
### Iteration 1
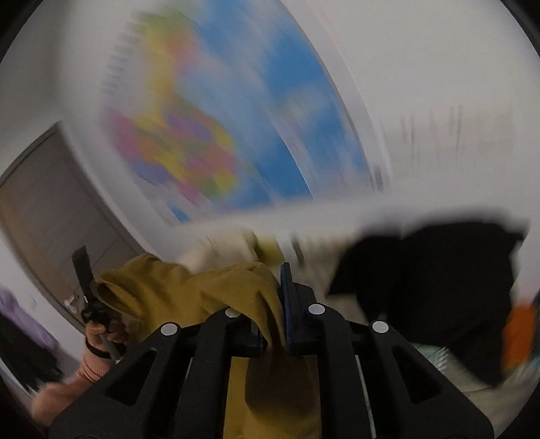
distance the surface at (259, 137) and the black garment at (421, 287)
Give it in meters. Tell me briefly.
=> Just about 0.437 m.
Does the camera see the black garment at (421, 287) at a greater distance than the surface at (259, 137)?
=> No

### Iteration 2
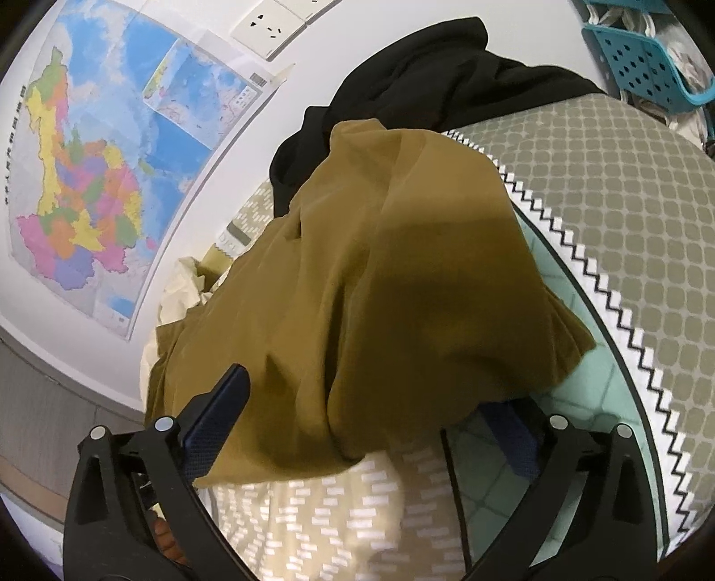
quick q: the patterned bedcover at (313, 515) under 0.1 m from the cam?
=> No
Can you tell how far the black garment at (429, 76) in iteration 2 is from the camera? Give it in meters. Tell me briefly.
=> I'd say 0.215 m.
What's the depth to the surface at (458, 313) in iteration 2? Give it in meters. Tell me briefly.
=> Maybe 0.077 m.
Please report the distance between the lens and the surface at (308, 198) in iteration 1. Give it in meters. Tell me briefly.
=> Maybe 0.469 m.
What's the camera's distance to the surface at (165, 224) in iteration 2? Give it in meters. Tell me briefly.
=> The camera is 0.475 m from the surface at (165, 224) in iteration 2.
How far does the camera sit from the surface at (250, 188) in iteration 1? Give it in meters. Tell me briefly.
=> It's about 0.530 m away.
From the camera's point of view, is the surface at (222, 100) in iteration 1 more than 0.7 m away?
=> No
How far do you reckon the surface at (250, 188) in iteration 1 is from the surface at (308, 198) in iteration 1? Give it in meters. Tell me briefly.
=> About 0.154 m, straight-line.
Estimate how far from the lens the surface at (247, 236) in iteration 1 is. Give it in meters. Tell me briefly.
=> 0.652 m, roughly.
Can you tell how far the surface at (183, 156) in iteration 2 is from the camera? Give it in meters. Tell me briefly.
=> Depth: 0.400 m.
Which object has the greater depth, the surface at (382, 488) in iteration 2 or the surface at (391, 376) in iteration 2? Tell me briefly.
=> Probably the surface at (382, 488) in iteration 2.
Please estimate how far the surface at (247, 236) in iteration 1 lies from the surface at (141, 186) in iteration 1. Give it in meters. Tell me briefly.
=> approx 0.581 m
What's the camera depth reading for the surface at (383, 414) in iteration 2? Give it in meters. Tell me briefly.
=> Estimated at 0.086 m.
